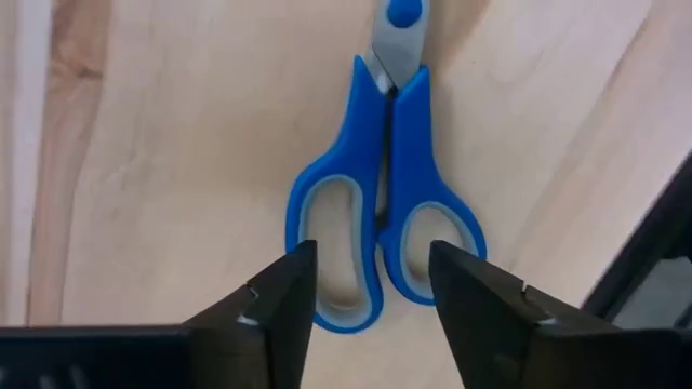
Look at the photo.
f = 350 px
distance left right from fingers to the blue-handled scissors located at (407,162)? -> 0.4 in to the right.
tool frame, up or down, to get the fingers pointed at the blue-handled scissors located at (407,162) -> Up.
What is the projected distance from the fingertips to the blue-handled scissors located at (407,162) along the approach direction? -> Roughly 0.6 in.
